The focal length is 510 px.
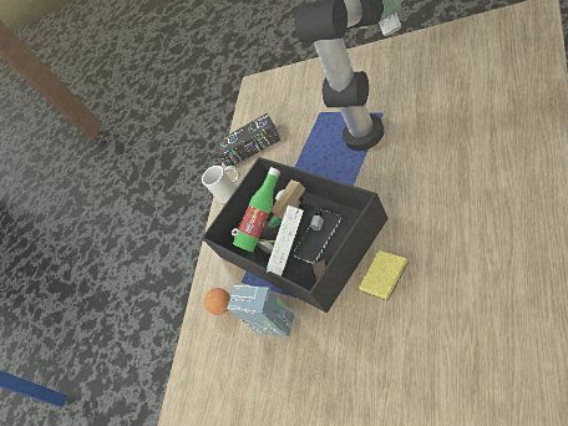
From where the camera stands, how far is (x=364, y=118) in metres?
1.470

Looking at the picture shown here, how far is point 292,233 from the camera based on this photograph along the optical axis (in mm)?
1283

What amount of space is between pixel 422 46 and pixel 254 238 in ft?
2.657

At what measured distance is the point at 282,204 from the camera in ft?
4.623

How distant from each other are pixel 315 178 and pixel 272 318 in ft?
1.348

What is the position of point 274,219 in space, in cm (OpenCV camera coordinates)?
(-2.8, 2.0, 144.2)

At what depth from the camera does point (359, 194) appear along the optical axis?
1338mm

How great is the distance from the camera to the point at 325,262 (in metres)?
1.364

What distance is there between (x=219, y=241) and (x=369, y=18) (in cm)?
70.4

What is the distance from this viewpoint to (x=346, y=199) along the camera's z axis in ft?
4.628

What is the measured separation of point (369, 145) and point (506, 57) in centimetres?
42.5

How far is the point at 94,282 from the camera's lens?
2.603m

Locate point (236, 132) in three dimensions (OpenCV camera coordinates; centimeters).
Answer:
(-16.2, -26.4, 170.1)

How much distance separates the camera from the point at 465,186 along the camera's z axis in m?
1.344

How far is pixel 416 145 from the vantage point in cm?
147.2

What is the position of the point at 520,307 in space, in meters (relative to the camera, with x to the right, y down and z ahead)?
(0.496, 0.202, 1.133)

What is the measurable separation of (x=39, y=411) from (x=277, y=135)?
178.1 cm

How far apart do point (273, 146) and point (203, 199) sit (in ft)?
3.253
